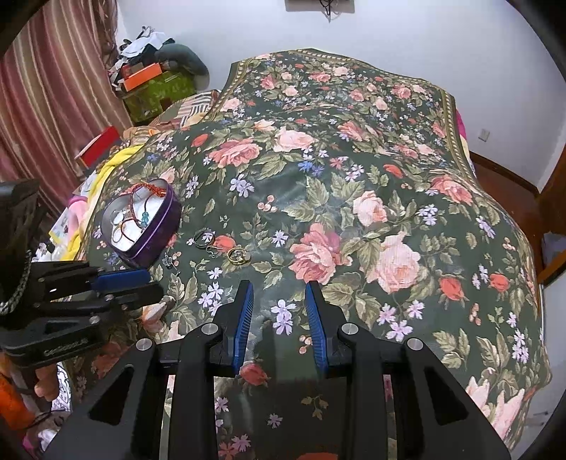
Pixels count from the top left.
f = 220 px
**Kindly provide the distance between the point at <240, 135> and the point at <369, 156>.
a: 16.5 cm
b: 8.6 cm**
a: 16.5 cm

**The point at <369, 156> and the point at <136, 122>: which of them is farther from the lens?
a: the point at <136, 122>
b: the point at <369, 156>**
a: the point at <136, 122>

**What is the distance between the camera and the point at <206, 344>?
a: 6.8 cm
b: 11.0 cm**
a: 6.8 cm

**Could you work out the distance between the point at <189, 220> and the point at <337, 247>?
a: 15.6 cm
b: 4.3 cm
c: 8.1 cm
d: 29.8 cm**
a: 15.6 cm

**Which is further into the scene, the point at <189, 220> or the point at <240, 135>?
a: the point at <189, 220>
b: the point at <240, 135>**
b: the point at <240, 135>

